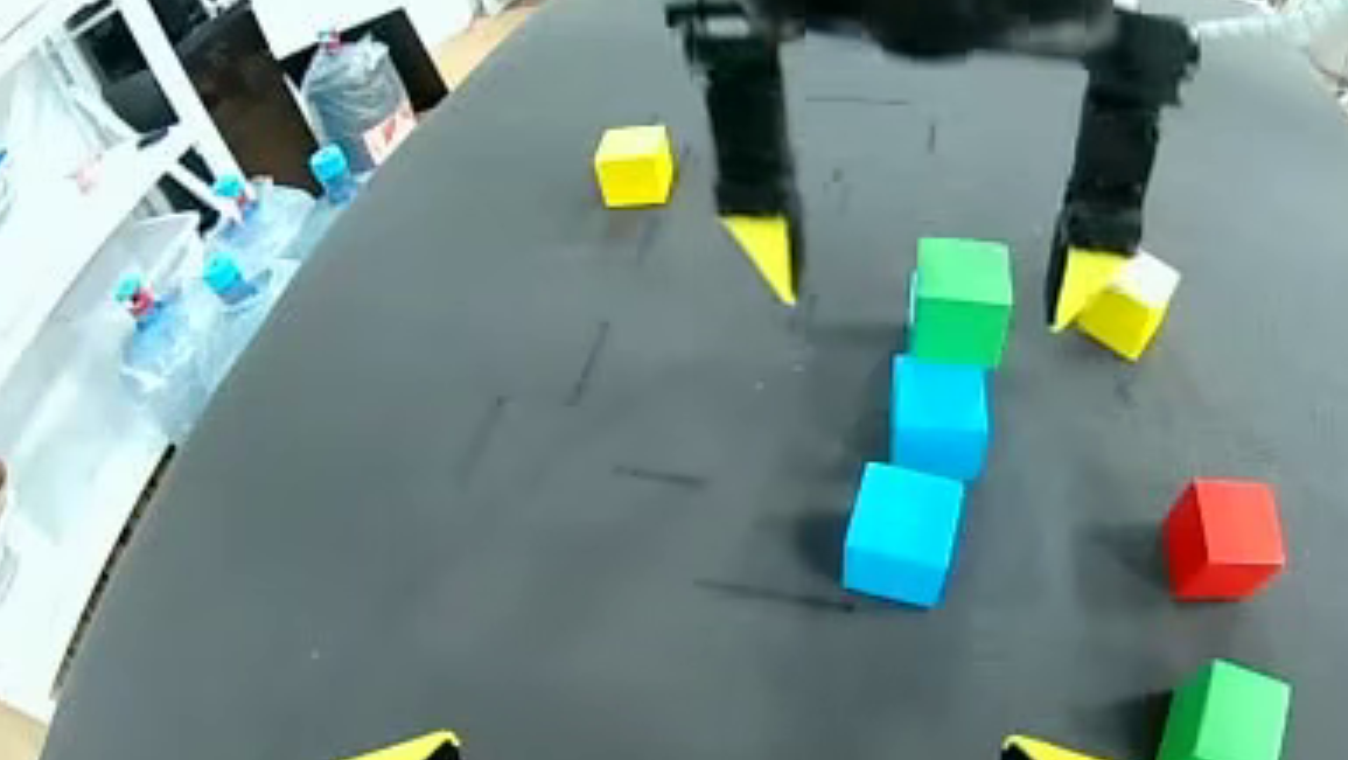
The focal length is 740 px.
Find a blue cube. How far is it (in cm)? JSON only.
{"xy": [898, 548], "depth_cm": 20.2}
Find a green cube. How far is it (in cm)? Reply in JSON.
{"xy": [961, 288], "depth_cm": 21.1}
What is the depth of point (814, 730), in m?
0.206
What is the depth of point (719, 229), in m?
0.331
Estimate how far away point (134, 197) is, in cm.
100.9
